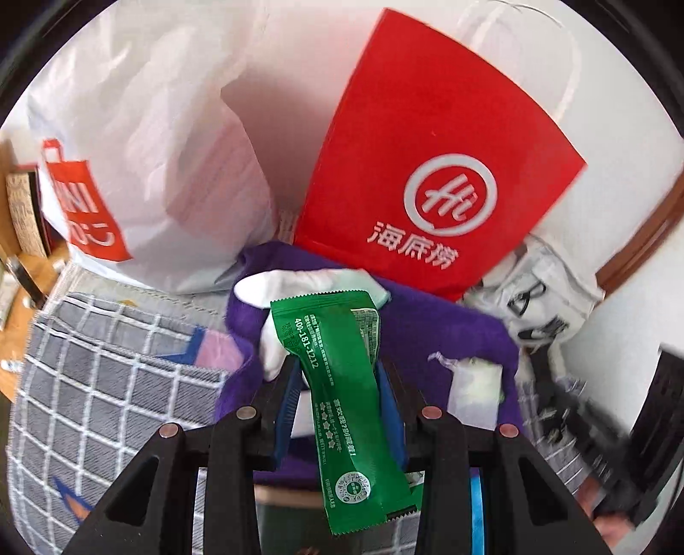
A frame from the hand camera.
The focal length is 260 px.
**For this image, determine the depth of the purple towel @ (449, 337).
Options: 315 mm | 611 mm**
315 mm

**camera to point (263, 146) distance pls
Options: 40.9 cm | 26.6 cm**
26.6 cm

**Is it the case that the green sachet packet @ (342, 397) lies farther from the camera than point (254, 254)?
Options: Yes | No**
No

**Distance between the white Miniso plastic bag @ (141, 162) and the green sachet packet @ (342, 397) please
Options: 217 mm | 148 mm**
148 mm

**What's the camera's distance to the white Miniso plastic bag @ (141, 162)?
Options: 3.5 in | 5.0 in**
3.5 in

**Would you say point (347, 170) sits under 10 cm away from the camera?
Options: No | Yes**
No

